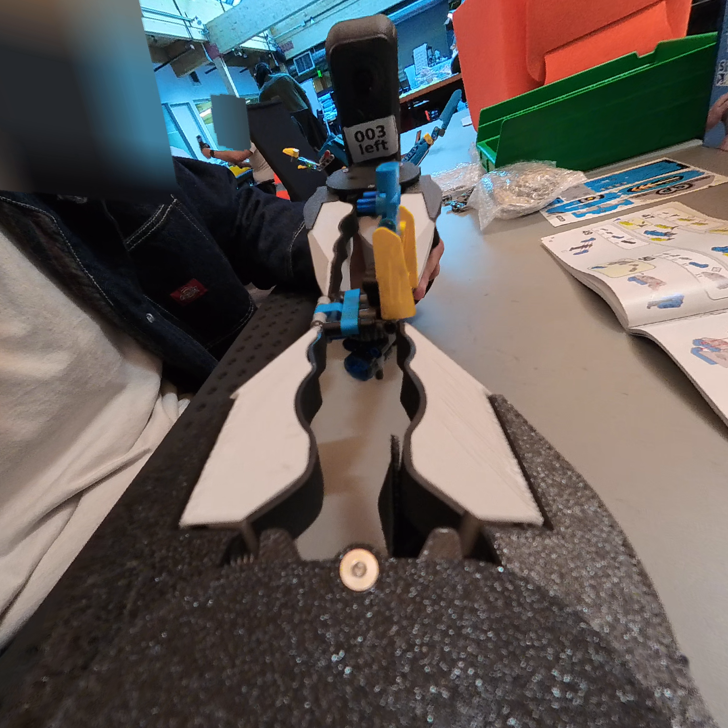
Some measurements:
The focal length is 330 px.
(1) Tell me how far into the scene the point at 249,224 sits, measured from the camera. Use centimeters. Number only.
Solution: 45.0
(2) The assembly at 365,306 further away than the point at 708,51? Yes or no?
Solution: No.
(3) What's the depth of the point at 385,265 in this frame in centimeters? Number only.
Solution: 13.2
(4) The point at 167,246 — depth in centimeters? Number only.
Solution: 36.8
(5) Hey, which is nearer the camera, the point at 122,607 or the point at 255,172?
Solution: point at 122,607
(6) Is the point at 259,185 more than 700 centimeters from where the picture was taken? Yes or no?
Solution: No.
